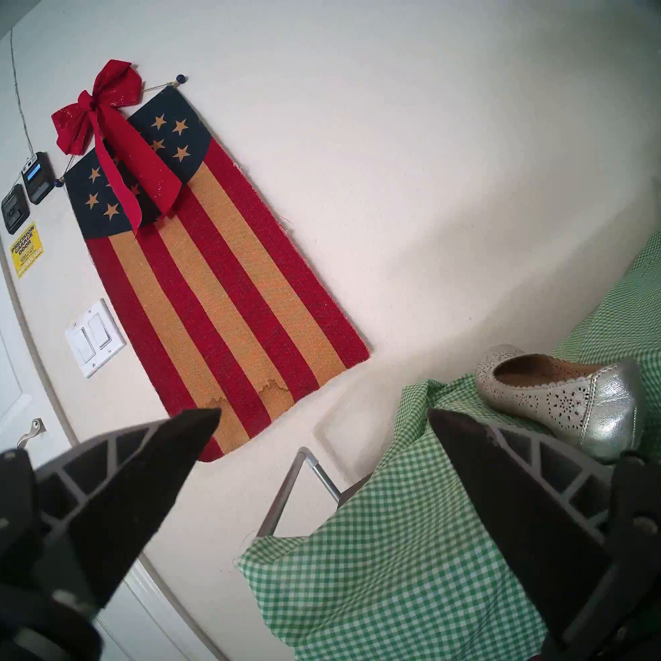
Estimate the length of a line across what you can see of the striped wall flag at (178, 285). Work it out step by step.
True size ≈ 33.6 cm
Endpoints: (122, 326), (273, 217)
Apparent size = √((273 − 122)² + (326 − 217)²) = 186 px
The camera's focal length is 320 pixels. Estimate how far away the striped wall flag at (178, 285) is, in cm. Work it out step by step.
Depth = focal length × true size ÷ apparent size = 320 × 33.6 ÷ 186 = 57.8 cm
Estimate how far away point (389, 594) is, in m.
0.17
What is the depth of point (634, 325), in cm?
26.2
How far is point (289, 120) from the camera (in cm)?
57.9
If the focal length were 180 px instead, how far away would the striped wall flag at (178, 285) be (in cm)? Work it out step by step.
Depth = focal length × true size ÷ apparent size = 180 × 33.6 ÷ 186 = 32.5 cm
